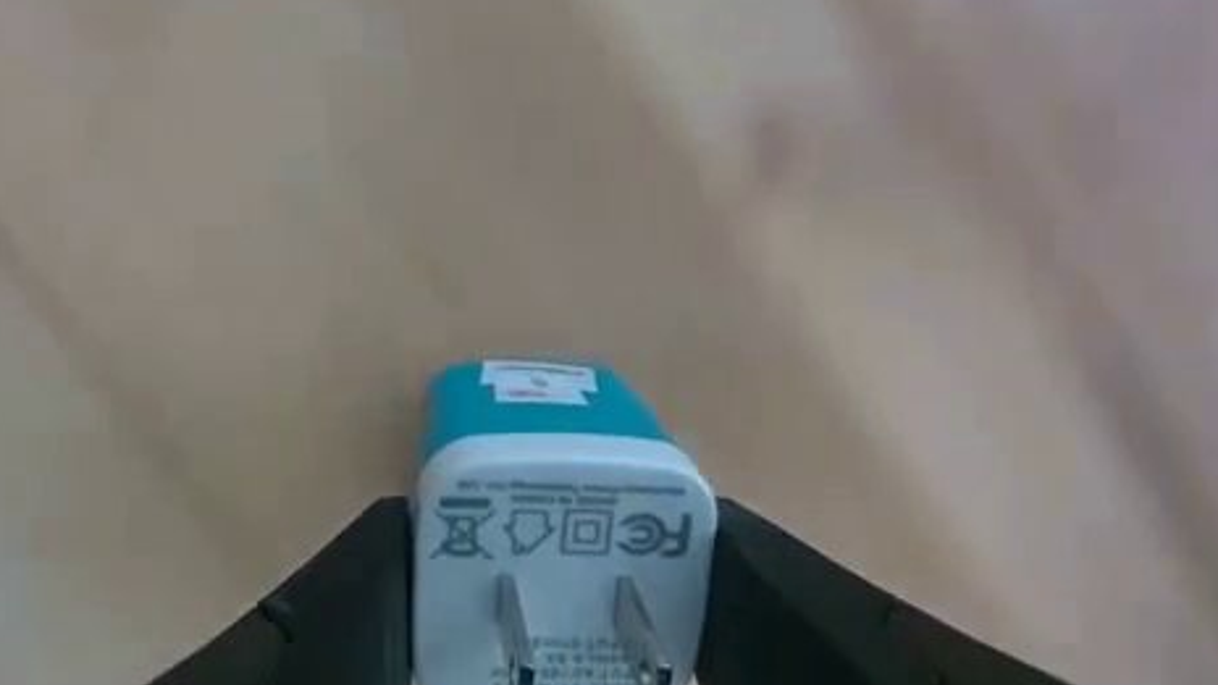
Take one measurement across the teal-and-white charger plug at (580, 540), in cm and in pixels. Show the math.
True size ≈ 3.4 cm
Edge pixels: (413, 540), (712, 540)
Size in the image = 712 − 413 = 299 px
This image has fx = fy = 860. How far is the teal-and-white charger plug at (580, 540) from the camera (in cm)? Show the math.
Depth = focal length × true size ÷ size in the image = 860 × 3.4 ÷ 299 = 9.8 cm
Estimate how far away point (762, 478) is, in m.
0.151
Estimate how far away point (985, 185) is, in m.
0.150
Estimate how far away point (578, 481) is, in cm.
9.6
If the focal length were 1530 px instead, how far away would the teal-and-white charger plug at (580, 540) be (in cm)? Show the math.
Depth = focal length × true size ÷ size in the image = 1530 × 3.4 ÷ 299 = 17.4 cm
